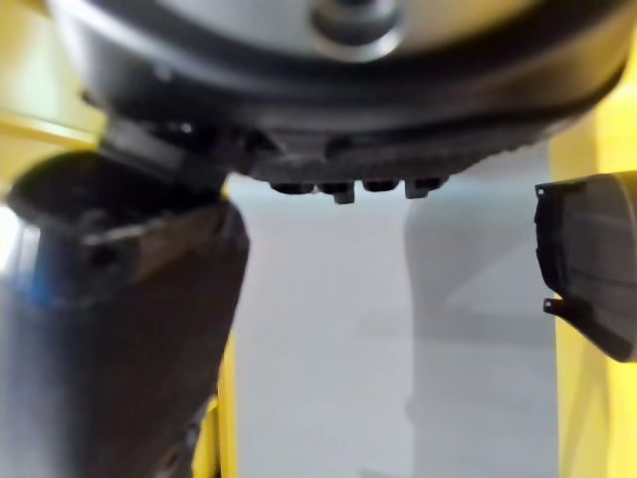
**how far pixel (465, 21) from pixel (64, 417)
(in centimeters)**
~7.3 cm.

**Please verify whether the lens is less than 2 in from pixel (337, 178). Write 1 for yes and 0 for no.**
0

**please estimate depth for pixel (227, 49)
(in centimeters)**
~3.9 cm.

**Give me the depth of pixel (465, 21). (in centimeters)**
~3.8 cm.

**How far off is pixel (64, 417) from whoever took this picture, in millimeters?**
~38 mm.

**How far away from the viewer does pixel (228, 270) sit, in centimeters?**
~5.6 cm.

